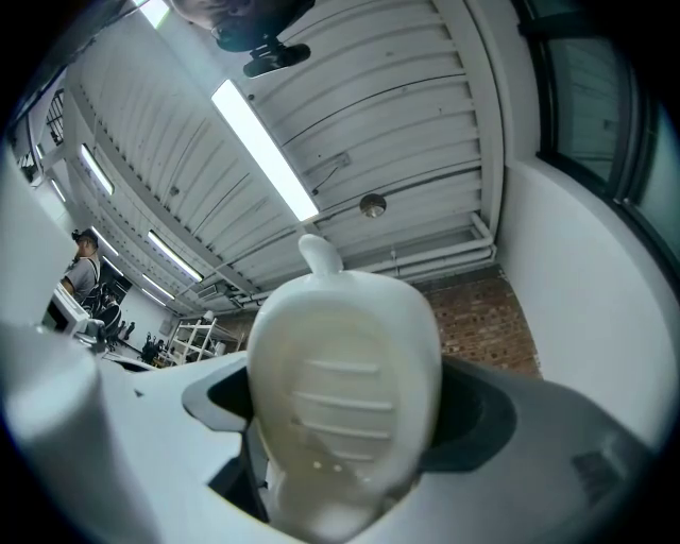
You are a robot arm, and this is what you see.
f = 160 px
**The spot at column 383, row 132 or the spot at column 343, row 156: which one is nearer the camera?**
The spot at column 383, row 132.

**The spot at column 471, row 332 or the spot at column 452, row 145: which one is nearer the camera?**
The spot at column 452, row 145.

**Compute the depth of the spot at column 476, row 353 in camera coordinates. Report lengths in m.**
1.030 m.

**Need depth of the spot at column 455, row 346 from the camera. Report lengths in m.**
1.153 m.

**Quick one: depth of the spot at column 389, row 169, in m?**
1.161 m.

